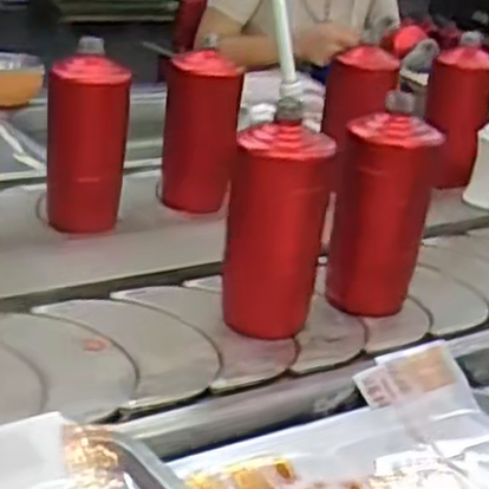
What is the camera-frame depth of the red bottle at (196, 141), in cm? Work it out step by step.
Edges: (207, 49), (195, 213)
Actual size parallel to the image plane ~ 18.2 cm
Size in pixels = sqrt((207 - 195)**2 + (213 - 49)**2) = 164 px
Focal length ~ 900 px
Distance from the camera = focal length * actual size / size in pixels = 900 * 18.2 / 164 = 99.9 cm
